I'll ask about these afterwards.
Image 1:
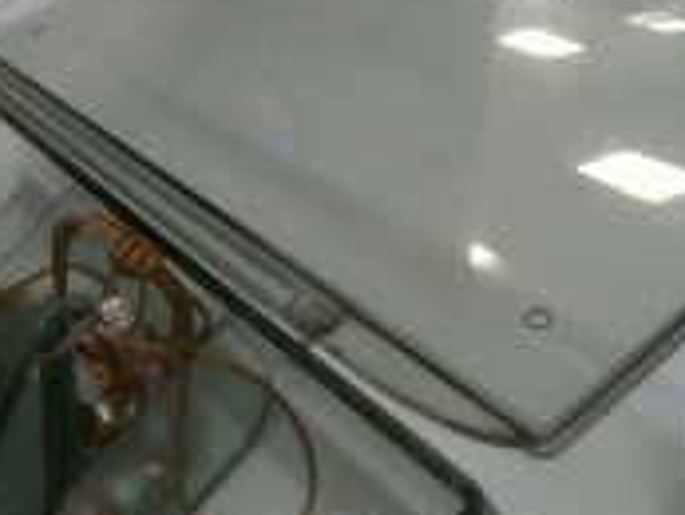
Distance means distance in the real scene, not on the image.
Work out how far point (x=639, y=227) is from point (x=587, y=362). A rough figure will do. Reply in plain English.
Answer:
Approximately 1 inch.
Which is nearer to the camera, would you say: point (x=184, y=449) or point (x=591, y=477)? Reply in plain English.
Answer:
Point (x=591, y=477).
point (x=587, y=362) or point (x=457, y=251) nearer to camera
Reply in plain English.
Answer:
Point (x=587, y=362) is in front.
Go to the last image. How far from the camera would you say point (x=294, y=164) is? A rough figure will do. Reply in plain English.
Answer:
That's 7 inches.
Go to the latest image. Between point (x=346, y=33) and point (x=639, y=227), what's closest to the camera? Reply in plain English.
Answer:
That's point (x=639, y=227).
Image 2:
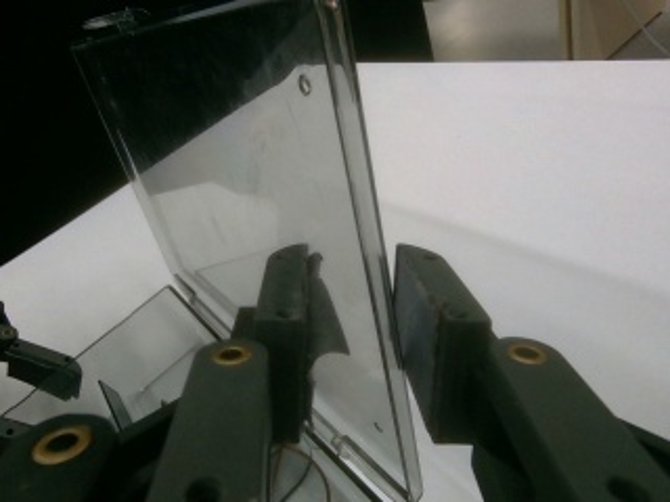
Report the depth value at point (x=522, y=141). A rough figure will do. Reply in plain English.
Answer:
The depth is 13 inches.
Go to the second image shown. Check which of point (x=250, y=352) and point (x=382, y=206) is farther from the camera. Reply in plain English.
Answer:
Point (x=382, y=206) sits farther back.
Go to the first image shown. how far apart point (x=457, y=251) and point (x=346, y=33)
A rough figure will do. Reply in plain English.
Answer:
Approximately 3 inches.
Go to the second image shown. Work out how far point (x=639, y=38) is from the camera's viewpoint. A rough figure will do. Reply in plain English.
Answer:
75 inches or so.
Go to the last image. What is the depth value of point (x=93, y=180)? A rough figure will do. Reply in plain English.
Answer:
28 inches, roughly.
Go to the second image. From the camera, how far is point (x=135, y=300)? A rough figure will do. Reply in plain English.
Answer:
Around 13 inches.
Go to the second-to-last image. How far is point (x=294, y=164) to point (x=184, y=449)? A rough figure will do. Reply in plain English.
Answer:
It comes to 3 inches.
